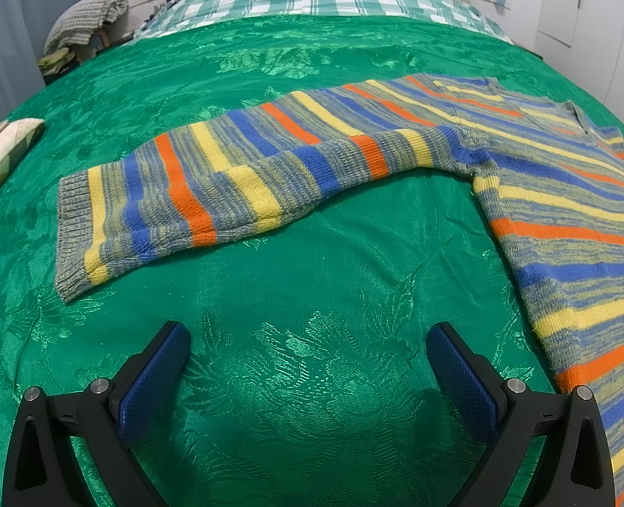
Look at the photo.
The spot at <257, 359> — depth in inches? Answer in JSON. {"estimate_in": 3.5}
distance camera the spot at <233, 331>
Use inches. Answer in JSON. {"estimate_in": 3.7}
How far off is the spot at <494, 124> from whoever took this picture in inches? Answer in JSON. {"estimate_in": 7.2}
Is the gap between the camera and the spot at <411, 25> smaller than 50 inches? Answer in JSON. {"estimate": true}
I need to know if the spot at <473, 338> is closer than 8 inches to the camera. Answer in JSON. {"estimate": true}
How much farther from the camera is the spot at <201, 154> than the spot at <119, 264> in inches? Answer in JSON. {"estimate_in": 1.9}
